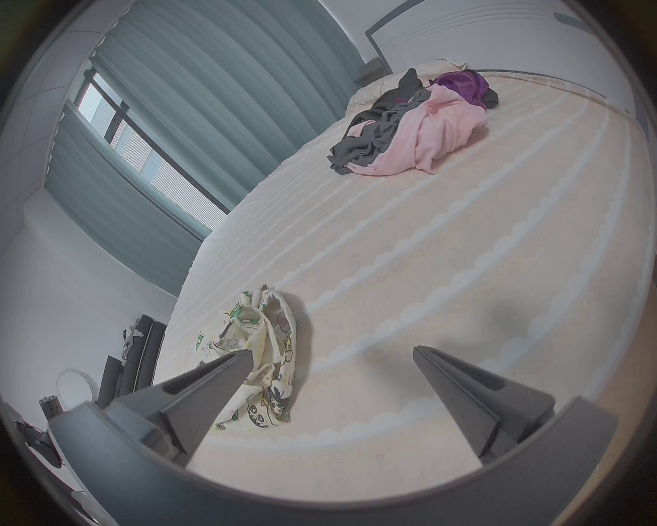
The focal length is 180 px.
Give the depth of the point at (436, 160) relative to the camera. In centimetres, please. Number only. 24.4
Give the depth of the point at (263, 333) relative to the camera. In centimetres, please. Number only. 19.6
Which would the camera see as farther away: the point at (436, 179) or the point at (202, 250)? point at (202, 250)
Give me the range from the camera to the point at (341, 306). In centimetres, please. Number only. 20.6
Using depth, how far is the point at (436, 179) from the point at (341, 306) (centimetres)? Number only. 23.0
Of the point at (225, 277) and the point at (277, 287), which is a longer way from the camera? point at (225, 277)
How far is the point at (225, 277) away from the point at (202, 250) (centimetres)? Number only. 89.1
